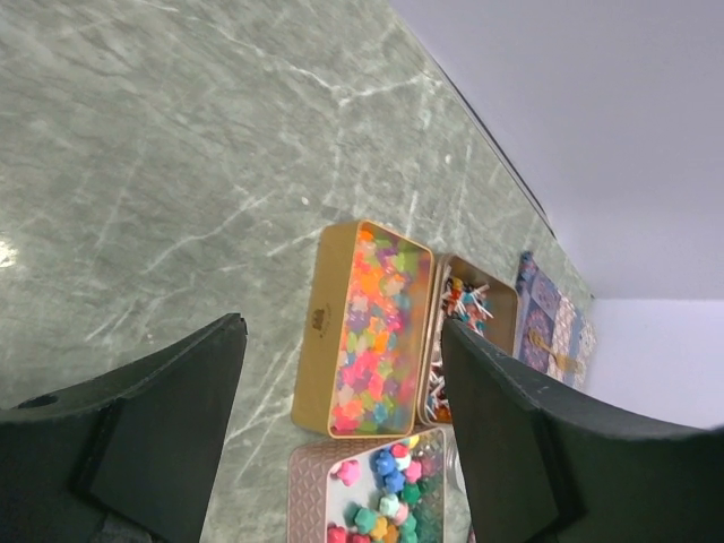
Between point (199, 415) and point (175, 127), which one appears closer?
point (199, 415)

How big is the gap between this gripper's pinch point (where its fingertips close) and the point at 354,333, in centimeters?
28.4

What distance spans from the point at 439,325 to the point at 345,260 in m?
0.206

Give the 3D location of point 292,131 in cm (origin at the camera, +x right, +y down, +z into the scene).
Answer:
(-6.2, -13.0, 40.2)

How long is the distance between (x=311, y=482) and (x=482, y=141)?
0.515 metres

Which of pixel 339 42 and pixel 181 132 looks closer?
pixel 181 132

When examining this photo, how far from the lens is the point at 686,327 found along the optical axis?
34.64 inches

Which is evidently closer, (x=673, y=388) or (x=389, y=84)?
(x=389, y=84)

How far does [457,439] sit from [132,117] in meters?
0.300

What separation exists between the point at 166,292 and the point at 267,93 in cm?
19.2

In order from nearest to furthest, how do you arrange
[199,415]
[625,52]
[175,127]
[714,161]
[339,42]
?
[199,415]
[175,127]
[339,42]
[625,52]
[714,161]

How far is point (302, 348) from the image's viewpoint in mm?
401

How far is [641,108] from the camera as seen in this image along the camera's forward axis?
1.788ft

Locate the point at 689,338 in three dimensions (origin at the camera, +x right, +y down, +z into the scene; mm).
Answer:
(653, 128, 869)

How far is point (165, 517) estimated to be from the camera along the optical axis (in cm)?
9.2

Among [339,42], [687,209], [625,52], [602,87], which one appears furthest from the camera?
[687,209]

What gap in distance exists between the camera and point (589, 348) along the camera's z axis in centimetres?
96.1

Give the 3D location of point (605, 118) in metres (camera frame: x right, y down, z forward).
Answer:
(0.324, -0.206, 0.579)

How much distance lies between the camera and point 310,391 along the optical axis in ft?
1.252

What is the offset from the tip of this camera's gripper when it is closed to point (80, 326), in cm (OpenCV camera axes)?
(-17.1, 1.5, 12.8)

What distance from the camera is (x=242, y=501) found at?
35.5cm

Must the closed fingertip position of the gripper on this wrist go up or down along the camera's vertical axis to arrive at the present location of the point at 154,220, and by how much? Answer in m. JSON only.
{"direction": "up", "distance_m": 0.056}

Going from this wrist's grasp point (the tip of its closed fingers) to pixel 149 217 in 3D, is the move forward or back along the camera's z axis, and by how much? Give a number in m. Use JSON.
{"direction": "forward", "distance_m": 0.161}

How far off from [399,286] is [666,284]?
2.282ft

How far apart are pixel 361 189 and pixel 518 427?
403 millimetres

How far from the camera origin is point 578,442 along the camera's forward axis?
5.7 cm

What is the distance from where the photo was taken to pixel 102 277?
0.943 feet
